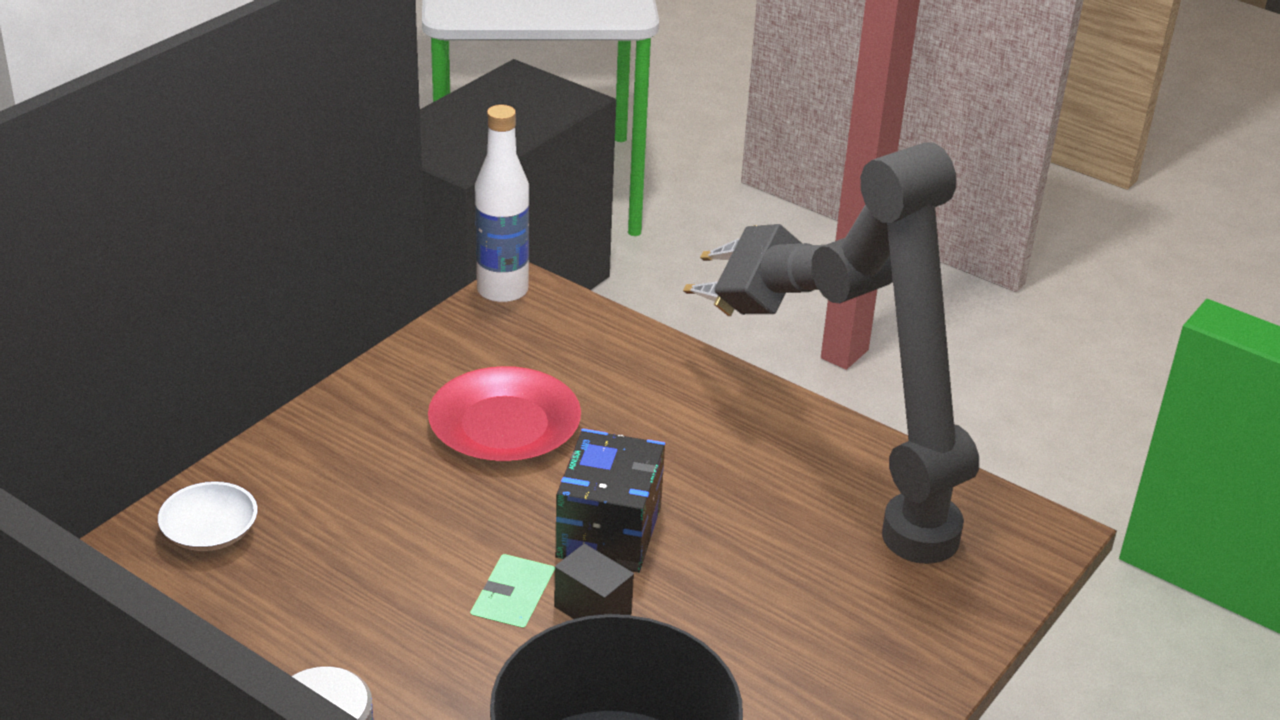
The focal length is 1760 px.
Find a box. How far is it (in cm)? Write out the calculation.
Pixel: (610, 497)
Opposite edges: (599, 552), (620, 435)
Apparent size = √((620 − 599)² + (552 − 435)²) = 119 px
Physical size ≈ 11.7 cm
Depth = focal length × physical size ÷ apparent size = 1760 × 11.7 ÷ 119 = 173.0 cm
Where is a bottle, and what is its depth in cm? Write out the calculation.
Pixel: (502, 213)
Opposite edges: (475, 203), (528, 203)
Apparent size = 528 − 475 = 53 px
Physical size ≈ 5.9 cm
Depth = focal length × physical size ÷ apparent size = 1760 × 5.9 ÷ 53 = 195.9 cm
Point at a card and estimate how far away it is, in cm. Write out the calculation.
Pixel: (513, 591)
Opposite edges: (489, 578), (536, 602)
Apparent size = √((536 − 489)² + (602 − 578)²) = 53 px
Physical size ≈ 5.2 cm
Depth = focal length × physical size ÷ apparent size = 1760 × 5.2 ÷ 53 = 172.7 cm
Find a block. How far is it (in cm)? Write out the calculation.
Pixel: (592, 585)
Opposite edges: (554, 581), (633, 581)
Apparent size = 633 − 554 = 79 px
Physical size ≈ 7.3 cm
Depth = focal length × physical size ÷ apparent size = 1760 × 7.3 ÷ 79 = 162.6 cm
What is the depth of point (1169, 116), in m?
4.022
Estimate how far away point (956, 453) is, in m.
1.650
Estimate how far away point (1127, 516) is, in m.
2.889
